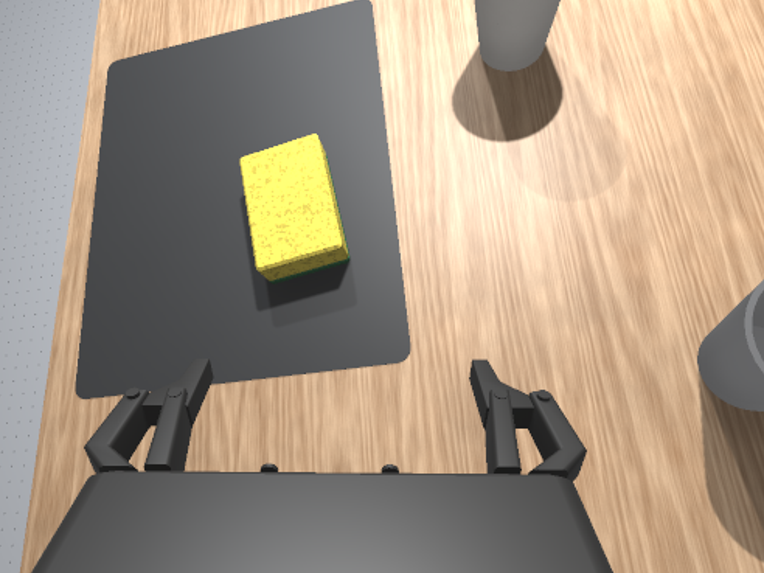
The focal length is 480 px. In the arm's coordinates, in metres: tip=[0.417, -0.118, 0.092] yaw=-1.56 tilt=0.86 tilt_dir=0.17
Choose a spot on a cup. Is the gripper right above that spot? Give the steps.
Cup: at (738, 356)
Spot straight below the gripper: (389, 404)
Error right in the picture ≈ 0.181 m
Error up in the picture ≈ 0.014 m
Picture right, in the arm's axes = (cos(yaw), sin(yaw)) = (cos(-1.56), sin(-1.56)) = (0.011, -1.000)
Picture up, in the arm's axes = (-sin(yaw), cos(yaw)) = (1.000, 0.011)
Move = error right · picture right + error up · picture up = 0.181 · (0.011, -1.000) + 0.014 · (1.000, 0.011) = (0.016, -0.181) m
New position = tip + move = (0.417, -0.118) + (0.016, -0.181) = (0.433, -0.299) m
Distance to move = √(0.016² + (-0.181)²) = 0.182 m
Lined up (within 0.02 m)? 0.182 ≥ 0.02, so no
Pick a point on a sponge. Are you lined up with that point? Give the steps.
Sponge: at (292, 210)
Spot straight below the gripper: (389, 404)
Error right in the picture ≈ -0.065 m
Error up in the picture ≈ 0.137 m
Picture right, in the arm's axes = (cos(yaw), sin(yaw)) = (cos(-1.56), sin(-1.56)) = (0.011, -1.000)
Picture up, in the arm's axes = (-sin(yaw), cos(yaw)) = (1.000, 0.011)
Move = error right · picture right + error up · picture up = -0.065 · (0.011, -1.000) + 0.137 · (1.000, 0.011) = (0.136, 0.067) m
New position = tip + move = (0.417, -0.118) + (0.136, 0.067) = (0.553, -0.051) m
Distance to move = √(0.136² + 0.067²) = 0.152 m
Lined up (within 0.02 m)? 0.152 ≥ 0.02, so no
